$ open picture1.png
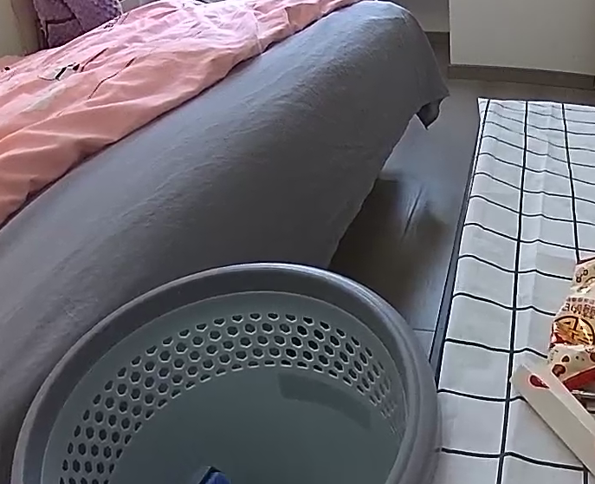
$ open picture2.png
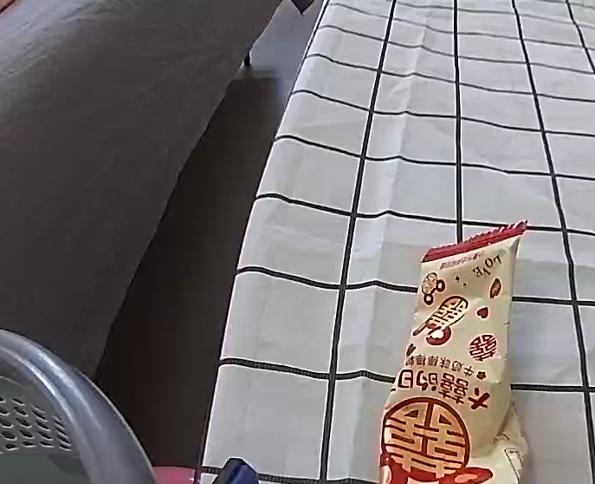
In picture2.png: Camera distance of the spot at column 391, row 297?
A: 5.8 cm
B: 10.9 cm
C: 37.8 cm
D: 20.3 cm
D

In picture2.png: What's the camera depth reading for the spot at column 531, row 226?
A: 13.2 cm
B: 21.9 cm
B

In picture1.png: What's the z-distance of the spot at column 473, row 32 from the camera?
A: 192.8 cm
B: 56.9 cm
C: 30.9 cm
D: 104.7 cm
A

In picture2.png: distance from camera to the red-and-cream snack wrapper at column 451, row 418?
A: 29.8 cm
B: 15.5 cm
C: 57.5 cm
B

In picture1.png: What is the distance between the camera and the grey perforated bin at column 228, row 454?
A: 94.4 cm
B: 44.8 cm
B

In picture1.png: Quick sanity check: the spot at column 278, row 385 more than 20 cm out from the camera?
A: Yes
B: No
A

